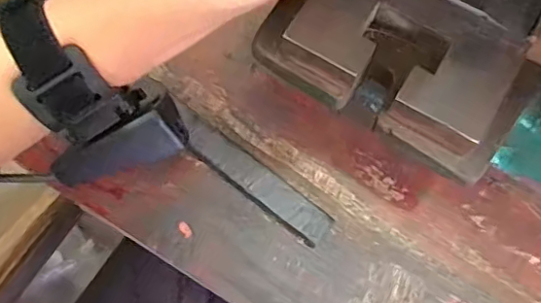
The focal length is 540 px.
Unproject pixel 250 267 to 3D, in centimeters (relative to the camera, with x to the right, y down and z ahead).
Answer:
(-1.2, 7.0, 32.5)

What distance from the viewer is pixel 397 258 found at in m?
0.323

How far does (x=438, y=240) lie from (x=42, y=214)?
0.395 meters

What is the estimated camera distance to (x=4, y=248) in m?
0.529

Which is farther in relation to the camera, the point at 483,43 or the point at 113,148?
the point at 113,148

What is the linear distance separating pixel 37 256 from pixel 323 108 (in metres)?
0.387

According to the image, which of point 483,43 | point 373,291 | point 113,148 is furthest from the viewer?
point 373,291

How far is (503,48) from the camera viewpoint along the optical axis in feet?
0.819

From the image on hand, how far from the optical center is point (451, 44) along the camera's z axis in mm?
255

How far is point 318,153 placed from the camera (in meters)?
0.345

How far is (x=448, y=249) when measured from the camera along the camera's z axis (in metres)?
0.324

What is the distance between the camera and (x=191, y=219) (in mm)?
334

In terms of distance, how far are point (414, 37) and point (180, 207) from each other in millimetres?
170

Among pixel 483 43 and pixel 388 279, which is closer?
pixel 483 43

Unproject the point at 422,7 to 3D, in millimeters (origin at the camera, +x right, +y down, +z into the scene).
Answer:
(72, -69, 257)

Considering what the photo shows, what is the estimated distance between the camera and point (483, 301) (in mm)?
316

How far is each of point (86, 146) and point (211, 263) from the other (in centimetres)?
10.3

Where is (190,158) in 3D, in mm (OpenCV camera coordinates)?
(-50, 5, 337)

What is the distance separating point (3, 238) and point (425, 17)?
1.495ft

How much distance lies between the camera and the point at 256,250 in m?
0.327

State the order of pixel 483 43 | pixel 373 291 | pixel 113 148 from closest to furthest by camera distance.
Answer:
pixel 483 43
pixel 113 148
pixel 373 291

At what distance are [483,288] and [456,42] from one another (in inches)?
5.95

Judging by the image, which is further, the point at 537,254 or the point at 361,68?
the point at 537,254
